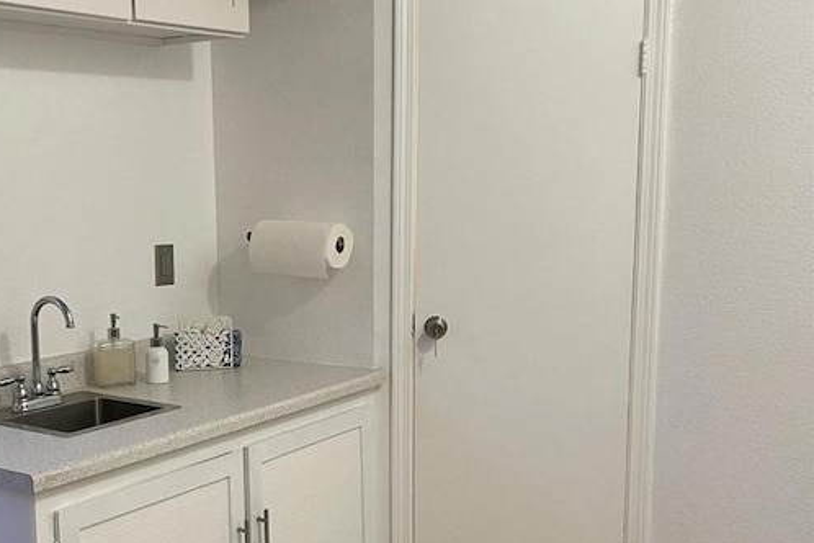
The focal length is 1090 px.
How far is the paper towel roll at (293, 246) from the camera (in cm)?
294.3
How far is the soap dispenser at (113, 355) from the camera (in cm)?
280.7
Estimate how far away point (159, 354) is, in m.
2.846
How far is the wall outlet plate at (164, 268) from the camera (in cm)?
307.8
